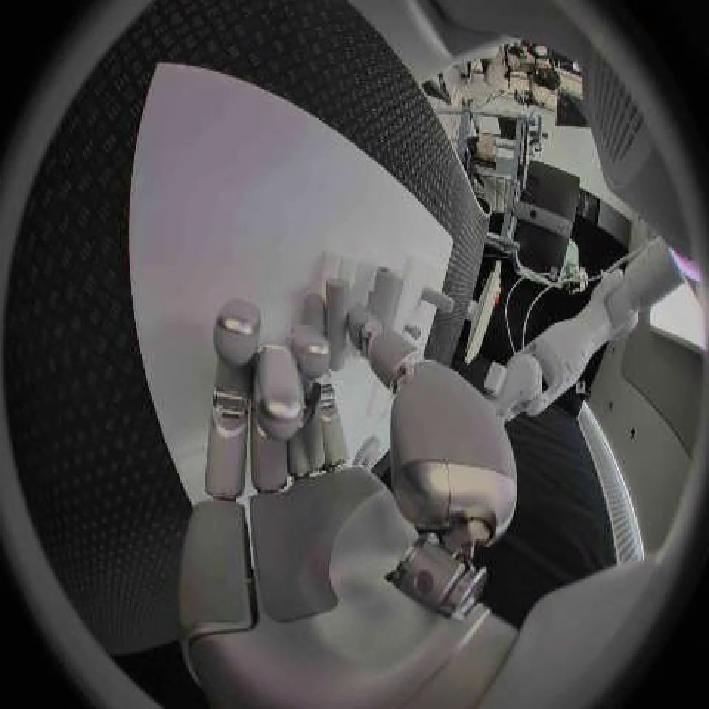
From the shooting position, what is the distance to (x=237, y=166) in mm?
71

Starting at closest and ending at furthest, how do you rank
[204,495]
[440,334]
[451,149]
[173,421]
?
[173,421]
[204,495]
[451,149]
[440,334]

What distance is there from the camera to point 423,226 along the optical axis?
20.9cm

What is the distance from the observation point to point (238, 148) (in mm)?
67

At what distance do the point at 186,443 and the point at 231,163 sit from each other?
132 millimetres

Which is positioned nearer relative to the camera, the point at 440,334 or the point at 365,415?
the point at 365,415

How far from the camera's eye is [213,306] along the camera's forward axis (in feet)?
0.291

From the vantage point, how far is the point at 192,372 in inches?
3.54

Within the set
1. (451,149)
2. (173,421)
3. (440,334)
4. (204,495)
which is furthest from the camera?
(440,334)

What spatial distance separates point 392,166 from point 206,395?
202mm

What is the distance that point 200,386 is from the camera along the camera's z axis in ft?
0.313

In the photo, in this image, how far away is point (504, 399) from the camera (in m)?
0.328

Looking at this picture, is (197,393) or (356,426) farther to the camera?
(356,426)

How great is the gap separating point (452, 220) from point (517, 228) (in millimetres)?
1072

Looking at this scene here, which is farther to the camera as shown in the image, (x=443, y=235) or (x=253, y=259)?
(x=443, y=235)

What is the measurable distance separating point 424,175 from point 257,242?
0.652 ft

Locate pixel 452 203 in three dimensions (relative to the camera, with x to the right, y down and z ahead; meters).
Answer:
(0.166, -0.195, 0.260)

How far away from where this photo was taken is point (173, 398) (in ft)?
0.276

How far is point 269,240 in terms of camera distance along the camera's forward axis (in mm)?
99

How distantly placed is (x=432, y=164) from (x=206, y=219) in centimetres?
24.1

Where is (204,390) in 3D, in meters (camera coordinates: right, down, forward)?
(-0.086, 0.017, 0.099)

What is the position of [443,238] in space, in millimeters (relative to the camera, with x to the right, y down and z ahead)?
(144, -141, 265)

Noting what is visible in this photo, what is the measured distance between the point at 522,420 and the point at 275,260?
7.246ft
